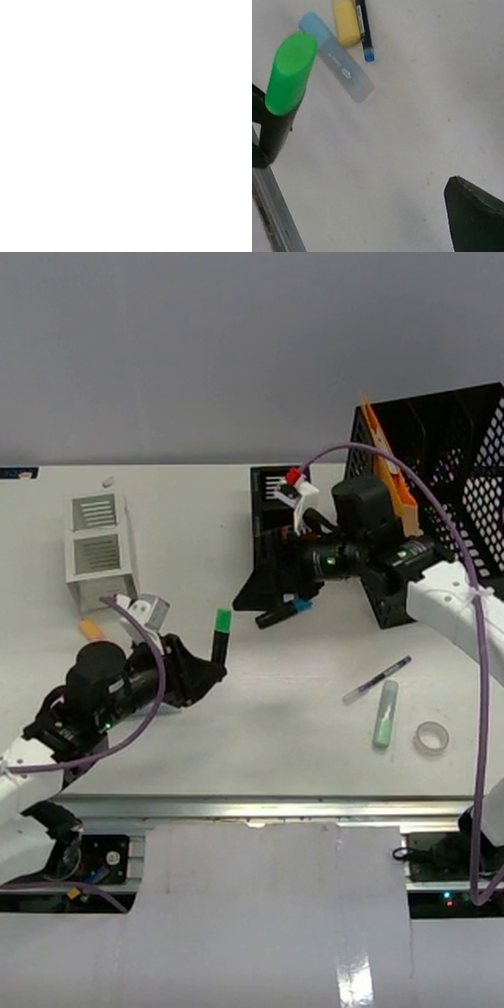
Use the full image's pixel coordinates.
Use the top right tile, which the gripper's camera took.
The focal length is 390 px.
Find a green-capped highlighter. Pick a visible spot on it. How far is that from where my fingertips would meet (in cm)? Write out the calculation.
Where the fingertips would meet: at (334, 184), depth ≈ 14.9 cm
Green-capped highlighter: at (289, 80), depth ≈ 16.2 cm
Forward = object depth - fingertip depth = 16.2 - 14.9 = 1.3 cm
Right of the fingertips ≈ -1.9 cm
Down from the fingertips ≈ -4.2 cm
Total distance = √(forward² + right² + down²) = √(1.3² + (-1.9)² + (-4.2)²) = 4.8 cm
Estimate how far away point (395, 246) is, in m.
0.35
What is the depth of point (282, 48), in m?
0.16
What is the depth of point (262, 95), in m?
0.23
